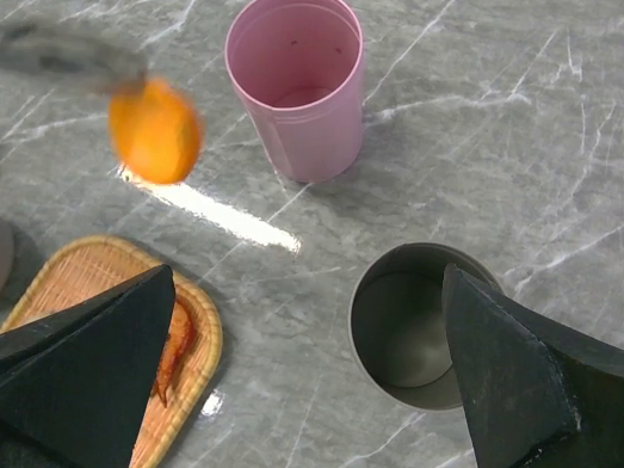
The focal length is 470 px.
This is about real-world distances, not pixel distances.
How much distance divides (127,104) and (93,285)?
0.262 meters

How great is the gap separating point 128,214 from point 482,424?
1.476 feet

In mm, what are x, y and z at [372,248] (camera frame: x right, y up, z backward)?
(60, -14, -460)

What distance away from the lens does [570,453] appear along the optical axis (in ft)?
0.235

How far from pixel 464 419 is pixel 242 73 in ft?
1.173

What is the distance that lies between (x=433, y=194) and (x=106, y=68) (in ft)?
1.061

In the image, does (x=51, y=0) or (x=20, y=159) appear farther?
(x=51, y=0)

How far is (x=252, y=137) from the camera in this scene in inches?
19.60

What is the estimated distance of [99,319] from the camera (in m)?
0.103

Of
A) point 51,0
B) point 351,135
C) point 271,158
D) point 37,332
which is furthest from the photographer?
point 51,0

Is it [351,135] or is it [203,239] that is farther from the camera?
[203,239]

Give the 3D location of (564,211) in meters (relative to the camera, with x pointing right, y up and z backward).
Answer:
(0.247, 0.022, -0.451)

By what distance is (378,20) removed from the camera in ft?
1.691

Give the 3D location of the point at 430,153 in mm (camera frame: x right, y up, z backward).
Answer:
(121, 83, -476)

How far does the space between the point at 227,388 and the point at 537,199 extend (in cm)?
35.0

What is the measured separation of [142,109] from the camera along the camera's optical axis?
257 millimetres

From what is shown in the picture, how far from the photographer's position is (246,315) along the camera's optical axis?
1.499ft

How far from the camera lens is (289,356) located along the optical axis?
44.5 centimetres

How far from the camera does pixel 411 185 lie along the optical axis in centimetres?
47.1

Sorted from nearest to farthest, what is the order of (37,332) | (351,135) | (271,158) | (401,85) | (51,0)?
(37,332), (351,135), (271,158), (401,85), (51,0)

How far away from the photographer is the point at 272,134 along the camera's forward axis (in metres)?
0.378

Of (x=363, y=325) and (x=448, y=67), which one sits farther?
(x=448, y=67)

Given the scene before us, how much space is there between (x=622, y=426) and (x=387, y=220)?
1.345 ft
